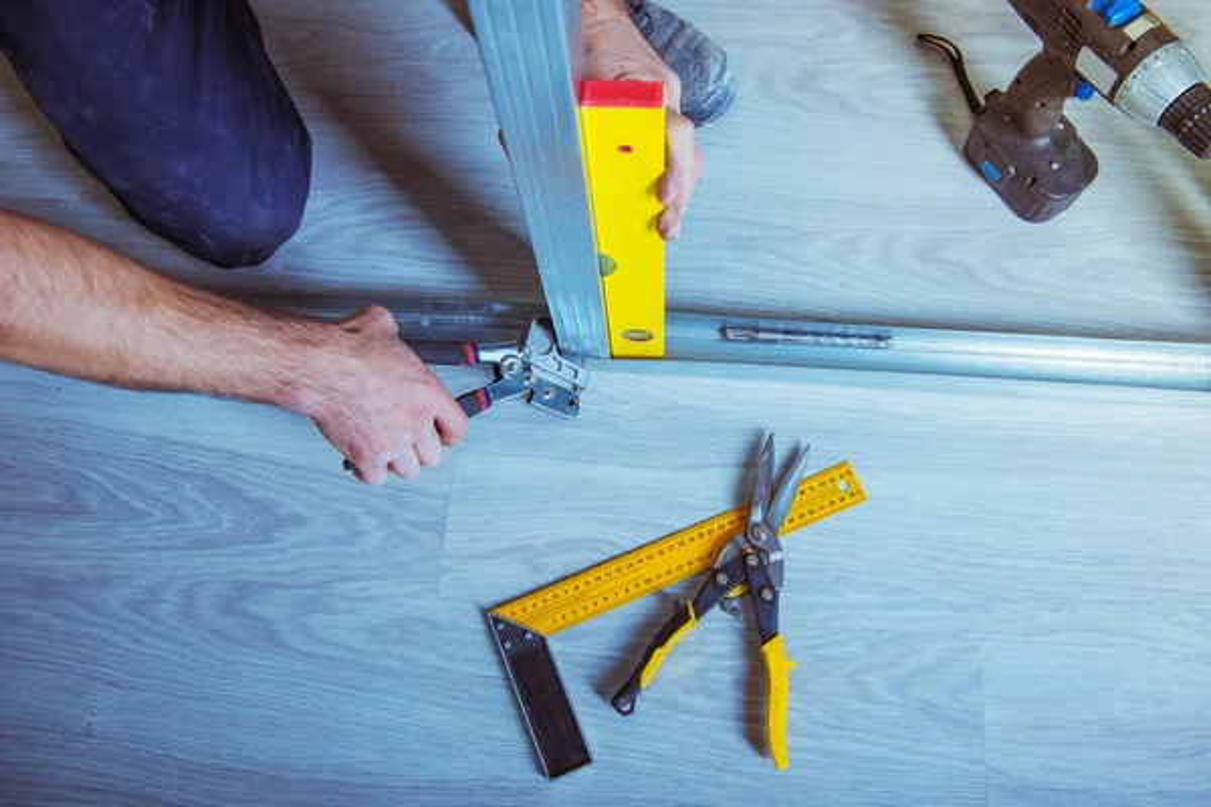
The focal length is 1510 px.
far object the point at (x=800, y=9) vs the metal ruler - the point at (x=800, y=9)
the black handle grip at (x=652, y=658) depth - 1.108 metres
the point at (x=19, y=473) camera range - 1.219 metres
the black handle grip at (x=652, y=658)–the yellow plastic level body at (x=626, y=208) distance - 0.334 metres
